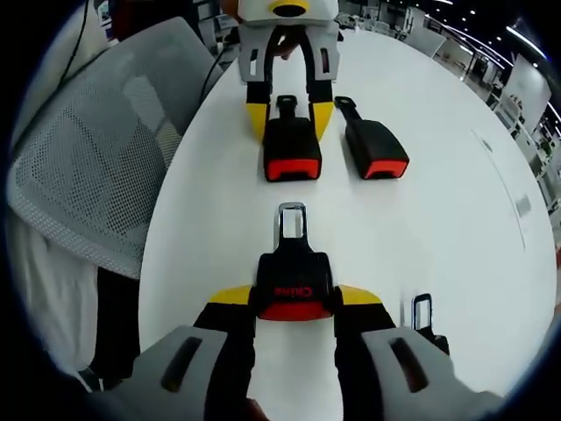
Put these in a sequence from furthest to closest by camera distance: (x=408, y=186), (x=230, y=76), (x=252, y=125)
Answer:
(x=230, y=76) > (x=252, y=125) > (x=408, y=186)

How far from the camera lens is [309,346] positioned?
0.107 meters

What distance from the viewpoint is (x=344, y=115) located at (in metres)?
0.218

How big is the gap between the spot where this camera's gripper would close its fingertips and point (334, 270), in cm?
3.7

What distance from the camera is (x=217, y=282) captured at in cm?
13.1

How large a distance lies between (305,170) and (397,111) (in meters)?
0.237

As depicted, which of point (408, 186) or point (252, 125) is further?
point (252, 125)

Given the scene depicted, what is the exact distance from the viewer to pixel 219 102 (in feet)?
0.839

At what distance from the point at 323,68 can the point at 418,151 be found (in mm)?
170

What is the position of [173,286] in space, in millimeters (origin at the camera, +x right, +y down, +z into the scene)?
(-95, 65, 127)

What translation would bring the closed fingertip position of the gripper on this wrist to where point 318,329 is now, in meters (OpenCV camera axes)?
(0.019, 0.025, -0.012)

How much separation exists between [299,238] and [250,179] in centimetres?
7.9

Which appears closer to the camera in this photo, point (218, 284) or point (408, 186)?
point (218, 284)

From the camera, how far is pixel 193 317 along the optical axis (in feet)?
0.379

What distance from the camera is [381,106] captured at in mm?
250

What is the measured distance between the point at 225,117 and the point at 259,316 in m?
0.244

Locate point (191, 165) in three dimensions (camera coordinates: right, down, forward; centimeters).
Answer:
(-10.8, -5.1, 18.9)

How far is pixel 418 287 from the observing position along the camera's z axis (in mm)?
123

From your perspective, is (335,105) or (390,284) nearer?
(390,284)

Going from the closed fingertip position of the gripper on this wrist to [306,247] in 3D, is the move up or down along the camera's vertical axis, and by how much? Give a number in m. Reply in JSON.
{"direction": "up", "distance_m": 0.035}

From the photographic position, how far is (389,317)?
6.6cm

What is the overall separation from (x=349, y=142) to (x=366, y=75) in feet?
0.944

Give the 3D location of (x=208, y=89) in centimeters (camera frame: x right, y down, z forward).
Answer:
(-15.5, -23.7, 29.0)

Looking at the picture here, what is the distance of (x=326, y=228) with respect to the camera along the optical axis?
15.2 cm

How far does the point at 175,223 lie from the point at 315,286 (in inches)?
5.38

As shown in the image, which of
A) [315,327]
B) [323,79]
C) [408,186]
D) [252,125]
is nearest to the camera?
[315,327]

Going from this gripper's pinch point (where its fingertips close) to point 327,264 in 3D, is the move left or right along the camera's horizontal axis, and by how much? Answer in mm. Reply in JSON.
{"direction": "right", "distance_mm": 24}
